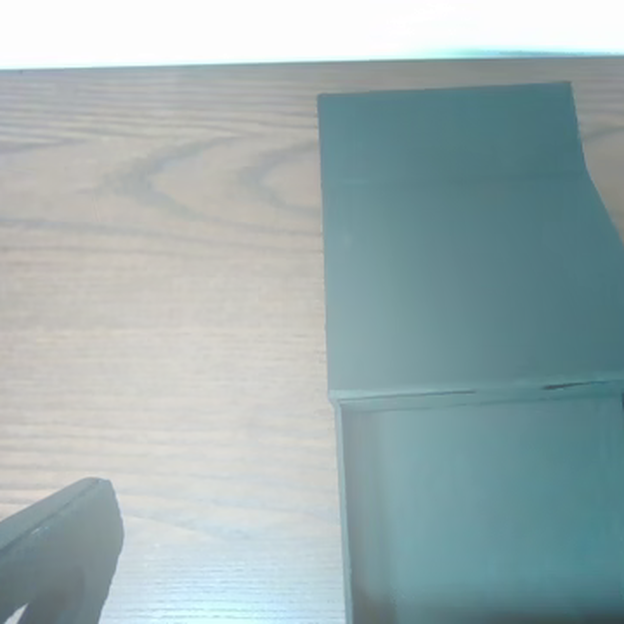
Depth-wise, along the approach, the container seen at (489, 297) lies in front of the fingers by 246 mm.
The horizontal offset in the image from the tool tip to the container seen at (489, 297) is 72 mm to the right.
